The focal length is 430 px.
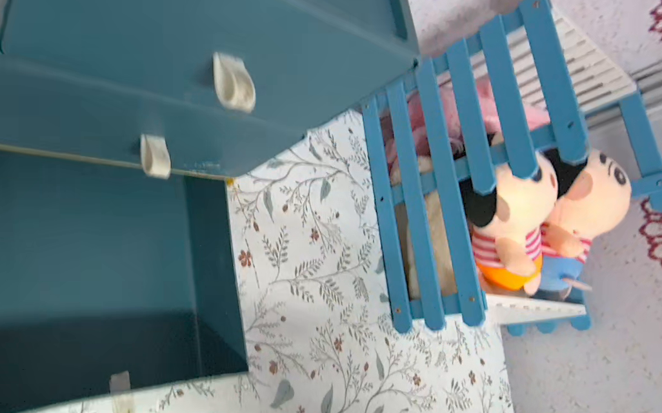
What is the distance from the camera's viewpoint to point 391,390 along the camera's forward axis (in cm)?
51.3

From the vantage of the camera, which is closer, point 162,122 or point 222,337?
point 162,122

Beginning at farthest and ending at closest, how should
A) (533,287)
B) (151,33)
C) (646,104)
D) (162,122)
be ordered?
(646,104) > (533,287) > (162,122) > (151,33)

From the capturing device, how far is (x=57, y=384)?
0.25 meters

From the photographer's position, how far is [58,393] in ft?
0.81

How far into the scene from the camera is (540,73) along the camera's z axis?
52.0cm

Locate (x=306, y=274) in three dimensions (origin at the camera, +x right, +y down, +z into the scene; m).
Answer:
(-0.029, 0.067, 0.462)

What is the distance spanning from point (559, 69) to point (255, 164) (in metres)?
0.34

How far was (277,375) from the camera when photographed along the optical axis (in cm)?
39.6

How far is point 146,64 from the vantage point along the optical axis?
7.03 inches

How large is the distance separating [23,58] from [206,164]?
14.0 cm

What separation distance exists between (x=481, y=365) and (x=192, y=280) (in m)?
0.47

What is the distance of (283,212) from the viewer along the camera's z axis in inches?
18.24

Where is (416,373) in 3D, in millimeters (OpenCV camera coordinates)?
(95, 189, 555)

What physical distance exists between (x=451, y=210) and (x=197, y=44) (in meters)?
0.41

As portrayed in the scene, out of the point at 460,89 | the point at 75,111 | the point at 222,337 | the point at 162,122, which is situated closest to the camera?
the point at 75,111

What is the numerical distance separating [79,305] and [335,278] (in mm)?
286

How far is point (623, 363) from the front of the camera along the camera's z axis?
2.439 ft

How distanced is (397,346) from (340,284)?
10.9cm

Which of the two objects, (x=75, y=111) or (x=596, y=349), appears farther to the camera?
(x=596, y=349)

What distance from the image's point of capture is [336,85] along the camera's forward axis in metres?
0.24

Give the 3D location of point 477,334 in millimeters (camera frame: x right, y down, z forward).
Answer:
(193, 173, 687)

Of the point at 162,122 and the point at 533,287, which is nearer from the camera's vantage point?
the point at 162,122
